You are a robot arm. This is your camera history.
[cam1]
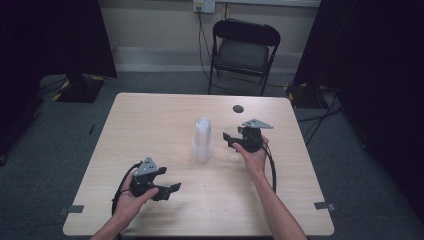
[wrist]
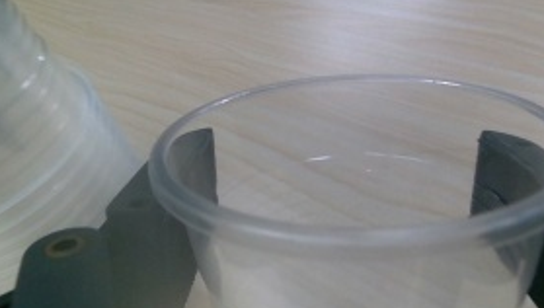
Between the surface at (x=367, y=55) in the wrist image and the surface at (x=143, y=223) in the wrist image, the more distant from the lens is the surface at (x=367, y=55) in the wrist image.
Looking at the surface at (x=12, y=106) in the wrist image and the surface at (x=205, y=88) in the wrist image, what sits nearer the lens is the surface at (x=12, y=106) in the wrist image.
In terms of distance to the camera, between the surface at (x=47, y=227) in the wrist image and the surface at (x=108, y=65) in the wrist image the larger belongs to the surface at (x=108, y=65) in the wrist image.
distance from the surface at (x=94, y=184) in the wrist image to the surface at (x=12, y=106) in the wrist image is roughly 3.2cm
